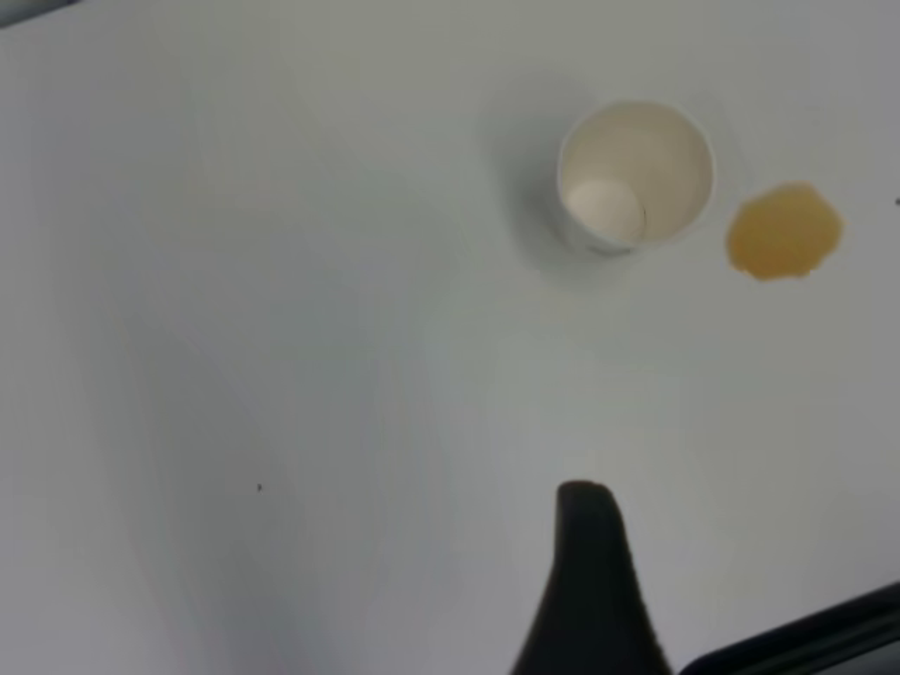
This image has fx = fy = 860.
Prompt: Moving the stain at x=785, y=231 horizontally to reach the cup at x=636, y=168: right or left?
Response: left

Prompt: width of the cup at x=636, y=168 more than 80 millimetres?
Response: yes

